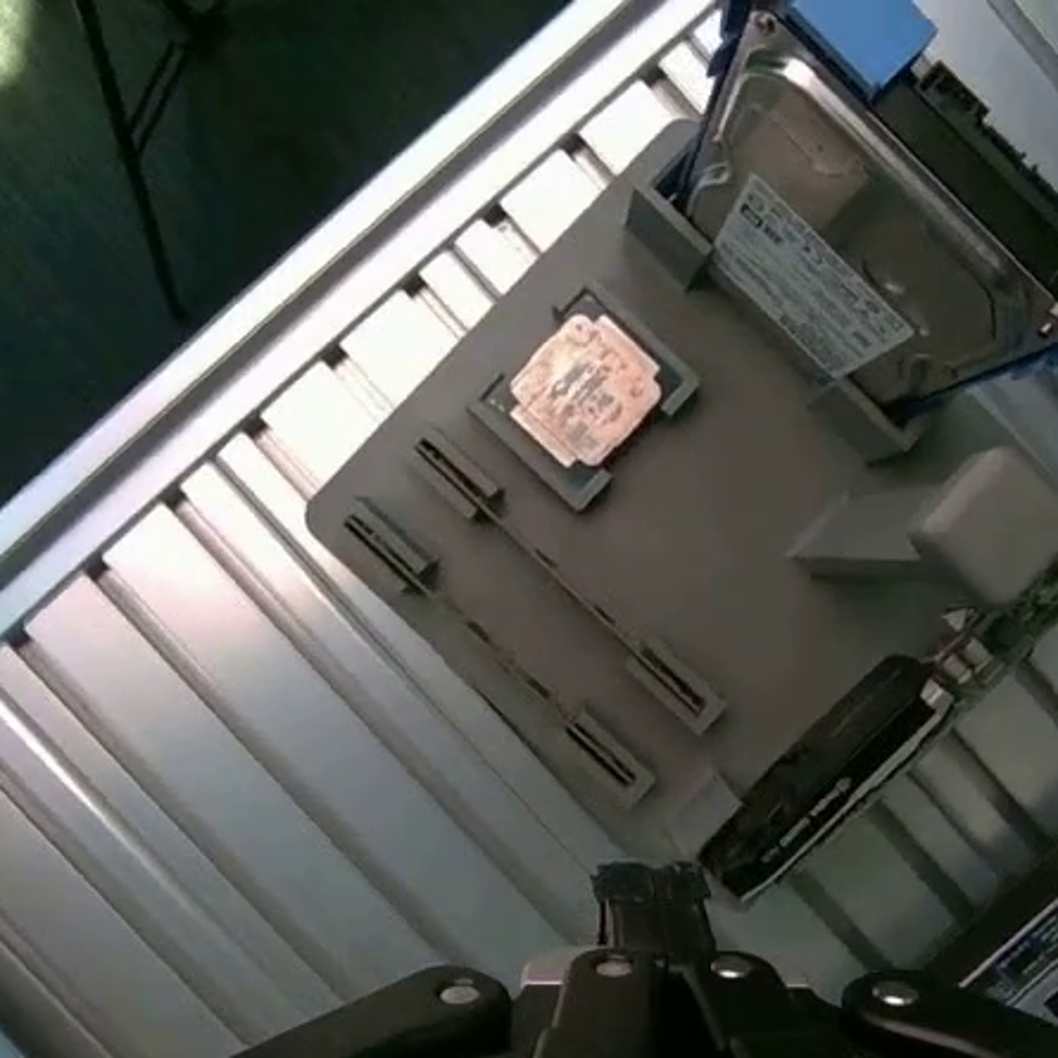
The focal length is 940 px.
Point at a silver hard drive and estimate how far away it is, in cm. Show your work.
Pixel: (830, 227)
Edges: (713, 112), (972, 377)
Size in pixels = sqrt((972 - 713)^2 + (377 - 112)^2) = 371 px
Actual size: about 9.9 cm
Depth = focal length * actual size / size in pixels = 940 * 9.9 / 371 = 25.1 cm
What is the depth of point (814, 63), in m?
0.200
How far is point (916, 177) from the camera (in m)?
0.203
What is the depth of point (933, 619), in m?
0.351
